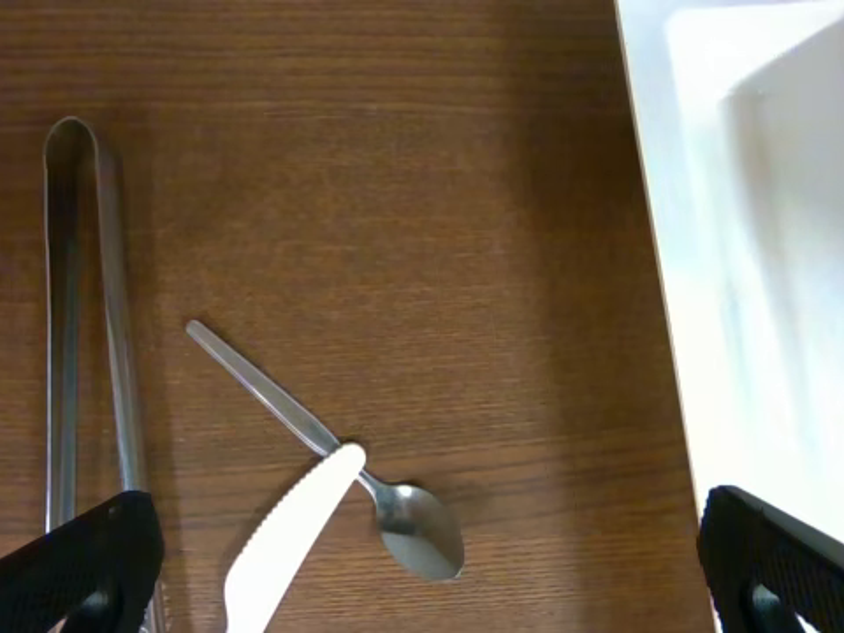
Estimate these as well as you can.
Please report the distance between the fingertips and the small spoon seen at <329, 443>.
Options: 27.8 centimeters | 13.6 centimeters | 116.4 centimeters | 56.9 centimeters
13.6 centimeters
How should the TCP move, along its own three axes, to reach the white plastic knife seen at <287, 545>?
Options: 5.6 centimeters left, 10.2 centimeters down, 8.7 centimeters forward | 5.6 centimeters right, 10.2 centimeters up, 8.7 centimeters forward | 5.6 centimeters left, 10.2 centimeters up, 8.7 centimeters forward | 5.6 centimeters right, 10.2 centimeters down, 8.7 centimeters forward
5.6 centimeters left, 10.2 centimeters down, 8.7 centimeters forward
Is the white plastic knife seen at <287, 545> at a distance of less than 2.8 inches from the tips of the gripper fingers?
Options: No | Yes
No
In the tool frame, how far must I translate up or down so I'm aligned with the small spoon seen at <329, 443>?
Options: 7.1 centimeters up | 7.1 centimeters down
7.1 centimeters down
